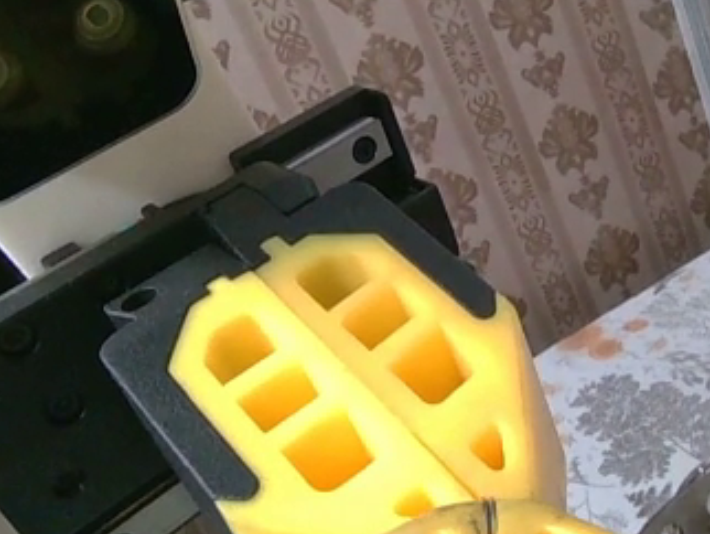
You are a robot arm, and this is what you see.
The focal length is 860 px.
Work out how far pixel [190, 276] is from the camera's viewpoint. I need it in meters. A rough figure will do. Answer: 0.15
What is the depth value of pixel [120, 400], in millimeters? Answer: 163
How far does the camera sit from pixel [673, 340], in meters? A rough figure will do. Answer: 0.73
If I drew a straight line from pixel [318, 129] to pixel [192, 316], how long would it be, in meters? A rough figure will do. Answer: 0.06
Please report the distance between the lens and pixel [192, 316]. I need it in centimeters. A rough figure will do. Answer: 14
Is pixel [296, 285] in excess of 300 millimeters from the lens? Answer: No.
